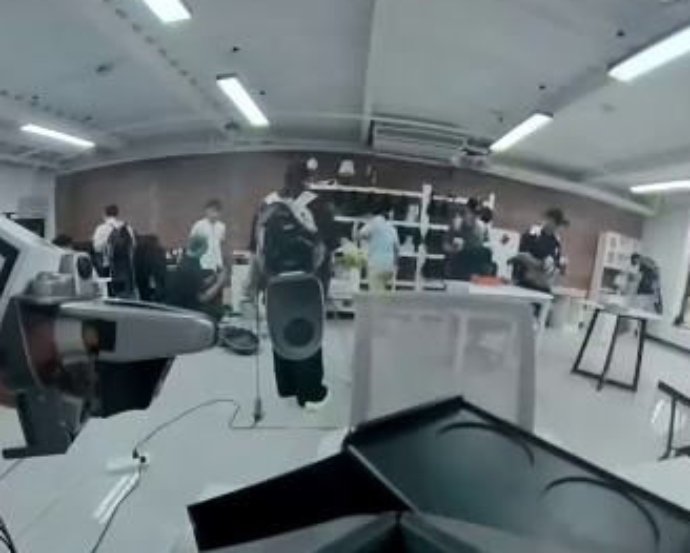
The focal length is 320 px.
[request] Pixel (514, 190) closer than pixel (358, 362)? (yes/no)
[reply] no
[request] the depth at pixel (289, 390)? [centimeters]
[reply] 228 centimeters
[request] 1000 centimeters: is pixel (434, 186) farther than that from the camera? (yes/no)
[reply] no
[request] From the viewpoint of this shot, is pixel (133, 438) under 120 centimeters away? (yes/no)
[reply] no
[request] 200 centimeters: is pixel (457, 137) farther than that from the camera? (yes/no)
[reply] yes
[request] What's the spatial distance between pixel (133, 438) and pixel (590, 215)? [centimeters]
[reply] 654 centimeters
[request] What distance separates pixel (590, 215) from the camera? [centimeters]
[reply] 454 centimeters
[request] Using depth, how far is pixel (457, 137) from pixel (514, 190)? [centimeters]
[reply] 126 centimeters
